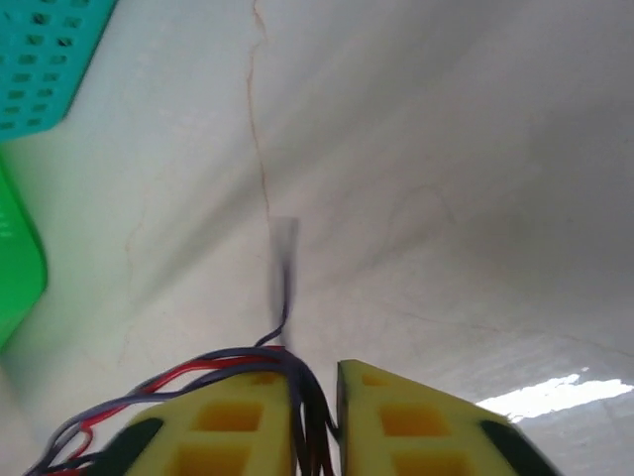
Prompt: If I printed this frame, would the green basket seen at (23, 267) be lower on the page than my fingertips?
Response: No.

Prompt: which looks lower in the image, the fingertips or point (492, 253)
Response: The fingertips.

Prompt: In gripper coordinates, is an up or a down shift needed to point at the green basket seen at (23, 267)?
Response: Down.

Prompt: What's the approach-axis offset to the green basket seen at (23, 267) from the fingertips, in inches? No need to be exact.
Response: 6 in.

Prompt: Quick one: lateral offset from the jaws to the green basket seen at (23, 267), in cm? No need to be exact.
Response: Left 19 cm.

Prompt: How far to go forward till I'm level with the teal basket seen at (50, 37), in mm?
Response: 116 mm.

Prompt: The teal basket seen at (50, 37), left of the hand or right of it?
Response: Left.

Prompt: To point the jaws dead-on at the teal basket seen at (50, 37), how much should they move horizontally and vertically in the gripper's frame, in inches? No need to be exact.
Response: Left 5 in and up 3 in.

